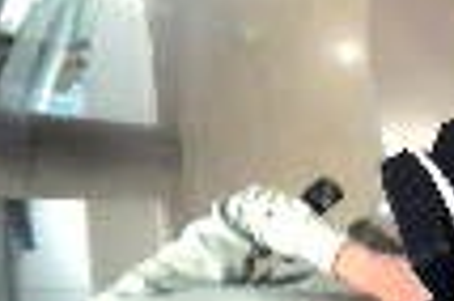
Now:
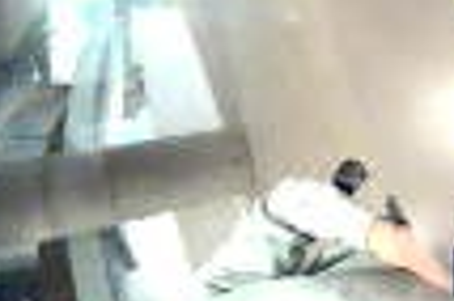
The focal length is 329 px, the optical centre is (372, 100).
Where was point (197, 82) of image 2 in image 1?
[141, 73]
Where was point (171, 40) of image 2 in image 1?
[126, 23]
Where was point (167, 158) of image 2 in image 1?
[93, 143]
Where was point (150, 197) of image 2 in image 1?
[67, 178]
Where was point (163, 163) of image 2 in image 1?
[88, 146]
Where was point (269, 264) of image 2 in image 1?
[219, 271]
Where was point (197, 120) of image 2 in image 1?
[132, 111]
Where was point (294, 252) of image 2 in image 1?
[247, 262]
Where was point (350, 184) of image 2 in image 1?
[321, 203]
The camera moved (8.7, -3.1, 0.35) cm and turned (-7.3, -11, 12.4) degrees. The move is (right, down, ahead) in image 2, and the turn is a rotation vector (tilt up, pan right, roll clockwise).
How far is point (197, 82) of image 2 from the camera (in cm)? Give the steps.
In image 1: (141, 73)
Lens distortion: too large to triangulate
Depth ≈ 374.5 cm
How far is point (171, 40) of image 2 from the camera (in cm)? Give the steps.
In image 1: (126, 23)
Lens distortion: too large to triangulate
Depth ≈ 395.8 cm
